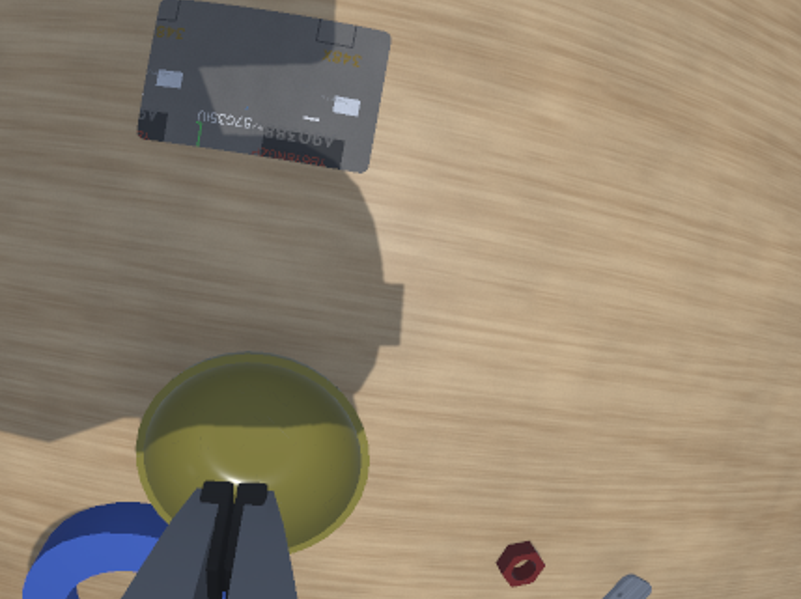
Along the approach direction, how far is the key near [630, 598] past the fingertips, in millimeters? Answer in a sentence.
The axial distance from the jaws to the key near [630, 598] is 102 millimeters.

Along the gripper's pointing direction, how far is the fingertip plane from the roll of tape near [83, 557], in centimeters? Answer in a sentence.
Ignoring sideways offset, the roll of tape near [83, 557] is ahead of the fingertips along the gripper's axis by 7.6 centimeters.

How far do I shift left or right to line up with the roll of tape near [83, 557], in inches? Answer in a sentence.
Lining my fingers up with the roll of tape near [83, 557] takes a sideways move of 3.0 inches left.

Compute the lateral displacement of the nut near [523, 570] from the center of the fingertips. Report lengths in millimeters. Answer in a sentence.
The side-to-side move that centers the gripper on the nut near [523, 570] is 122 millimeters right.

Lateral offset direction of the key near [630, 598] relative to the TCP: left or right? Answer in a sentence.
Measured against the claw, the key near [630, 598] lies right.

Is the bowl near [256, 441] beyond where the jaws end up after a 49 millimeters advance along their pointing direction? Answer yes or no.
yes

